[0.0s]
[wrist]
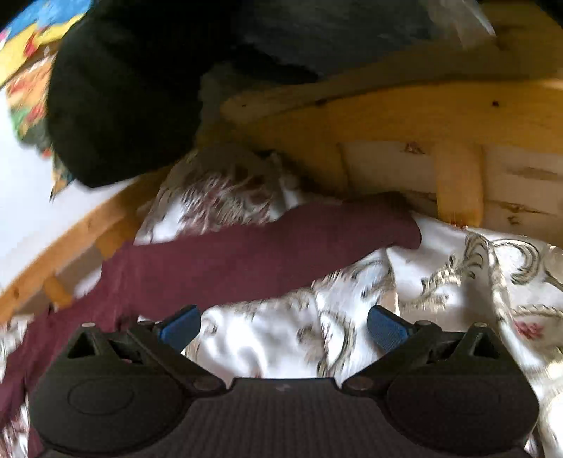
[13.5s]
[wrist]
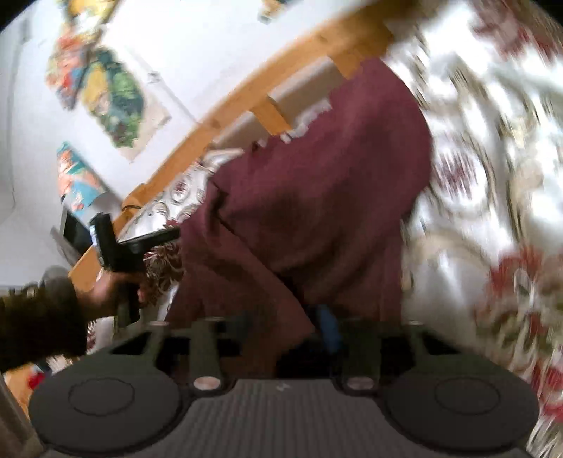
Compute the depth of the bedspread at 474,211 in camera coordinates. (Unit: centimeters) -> 13.6 cm
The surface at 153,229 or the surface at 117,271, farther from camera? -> the surface at 153,229
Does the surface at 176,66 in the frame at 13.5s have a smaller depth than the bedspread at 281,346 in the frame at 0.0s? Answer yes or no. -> no
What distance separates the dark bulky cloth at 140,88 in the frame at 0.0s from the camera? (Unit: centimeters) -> 18.6 cm
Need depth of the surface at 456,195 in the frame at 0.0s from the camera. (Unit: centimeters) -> 20.0 cm
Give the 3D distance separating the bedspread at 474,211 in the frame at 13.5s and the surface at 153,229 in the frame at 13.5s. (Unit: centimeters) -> 55.9 cm
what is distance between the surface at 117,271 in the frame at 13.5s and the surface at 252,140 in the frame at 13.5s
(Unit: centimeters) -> 36.9 cm
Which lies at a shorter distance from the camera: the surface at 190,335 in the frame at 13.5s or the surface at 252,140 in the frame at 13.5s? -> the surface at 190,335 in the frame at 13.5s
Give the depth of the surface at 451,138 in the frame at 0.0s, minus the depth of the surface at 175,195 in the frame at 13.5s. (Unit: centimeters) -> -35.9 cm
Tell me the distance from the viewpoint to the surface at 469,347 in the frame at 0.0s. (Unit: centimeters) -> 6.4 cm
